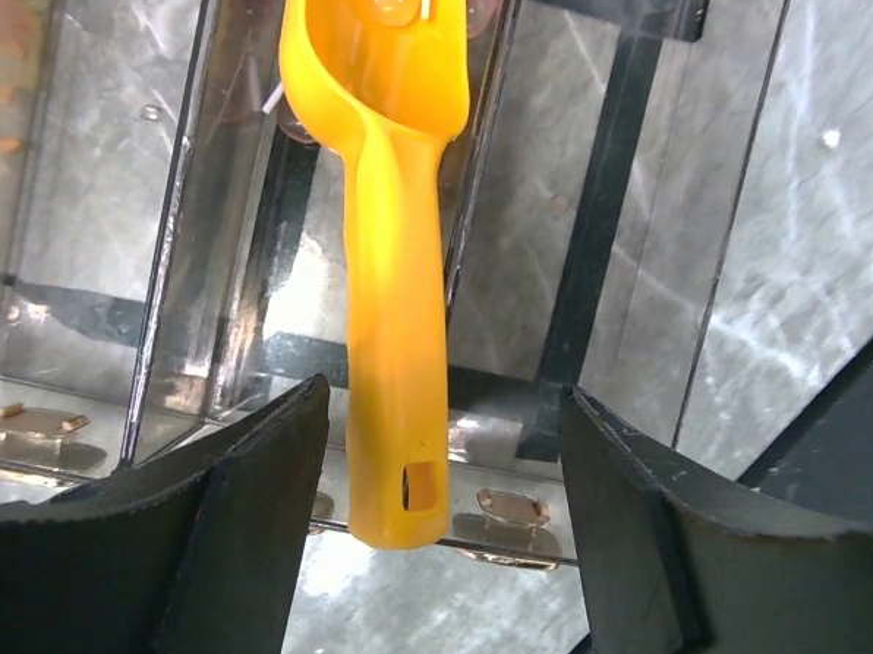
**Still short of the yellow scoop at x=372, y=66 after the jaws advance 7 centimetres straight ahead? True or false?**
true

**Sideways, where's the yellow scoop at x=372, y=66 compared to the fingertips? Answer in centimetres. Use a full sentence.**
To line the gripper up with the yellow scoop at x=372, y=66, it needs to move 2.7 centimetres left.

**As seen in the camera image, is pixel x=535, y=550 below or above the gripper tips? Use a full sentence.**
In the camera image, pixel x=535, y=550 is below the gripper tips.

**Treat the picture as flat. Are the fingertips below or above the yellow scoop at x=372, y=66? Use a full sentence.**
The fingertips appear below the yellow scoop at x=372, y=66 in the picture.

